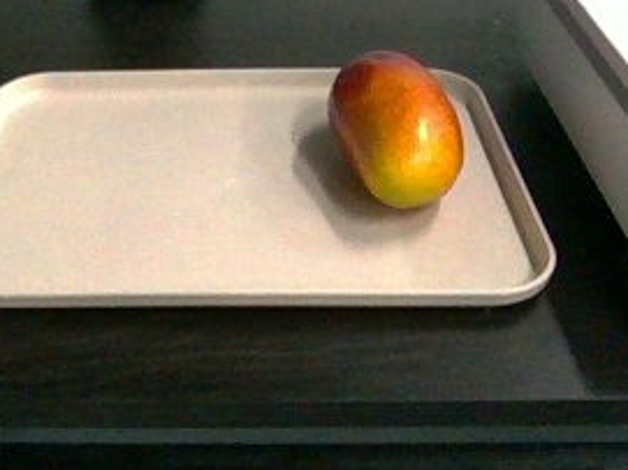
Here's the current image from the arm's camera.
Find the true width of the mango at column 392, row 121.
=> around 6.0 centimeters
